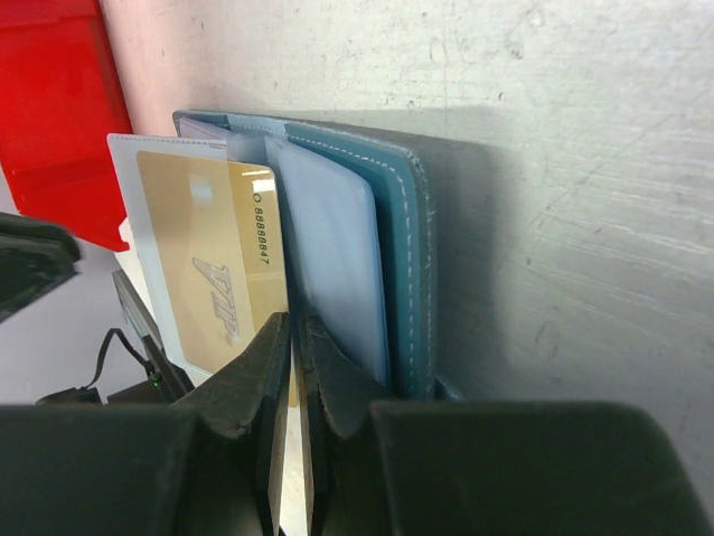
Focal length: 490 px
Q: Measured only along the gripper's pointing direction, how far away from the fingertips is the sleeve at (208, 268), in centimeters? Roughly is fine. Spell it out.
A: Two centimetres
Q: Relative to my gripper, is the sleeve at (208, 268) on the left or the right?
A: Left
